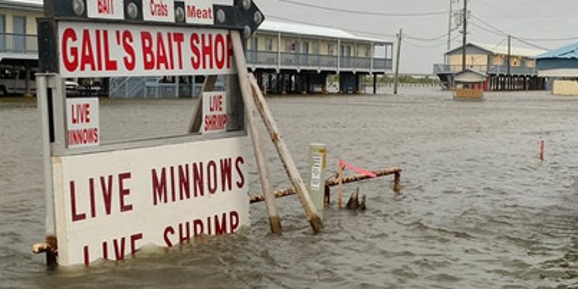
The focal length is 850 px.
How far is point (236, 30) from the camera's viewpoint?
11079mm

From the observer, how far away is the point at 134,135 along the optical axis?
91.4ft

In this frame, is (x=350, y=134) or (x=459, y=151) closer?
(x=459, y=151)

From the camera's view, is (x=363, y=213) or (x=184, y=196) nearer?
(x=184, y=196)

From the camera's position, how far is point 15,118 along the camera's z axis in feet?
111

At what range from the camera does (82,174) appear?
8.60 meters

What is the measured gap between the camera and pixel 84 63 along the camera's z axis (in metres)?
8.76

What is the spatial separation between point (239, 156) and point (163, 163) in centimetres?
146

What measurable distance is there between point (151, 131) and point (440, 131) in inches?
461

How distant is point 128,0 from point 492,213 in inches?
272

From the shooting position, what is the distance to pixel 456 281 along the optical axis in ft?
29.0

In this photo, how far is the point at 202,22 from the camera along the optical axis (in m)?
10.3

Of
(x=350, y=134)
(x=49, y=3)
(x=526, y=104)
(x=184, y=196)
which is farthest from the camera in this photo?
(x=526, y=104)

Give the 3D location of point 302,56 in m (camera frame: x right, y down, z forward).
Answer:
(1.12, -7.20, 70.12)

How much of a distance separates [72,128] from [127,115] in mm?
30831

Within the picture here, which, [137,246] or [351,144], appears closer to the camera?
[137,246]

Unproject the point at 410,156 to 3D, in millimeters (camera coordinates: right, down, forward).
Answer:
(3329, 316, 23310)

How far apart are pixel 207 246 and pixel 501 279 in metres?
3.44

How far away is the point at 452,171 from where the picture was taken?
63.6ft

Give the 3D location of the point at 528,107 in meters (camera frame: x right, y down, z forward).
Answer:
(17.65, -2.75, 62.74)

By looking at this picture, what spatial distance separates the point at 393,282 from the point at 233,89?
144 inches

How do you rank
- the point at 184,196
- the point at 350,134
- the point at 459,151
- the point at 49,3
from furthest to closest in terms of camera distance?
the point at 350,134 → the point at 459,151 → the point at 184,196 → the point at 49,3

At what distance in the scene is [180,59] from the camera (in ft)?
33.5
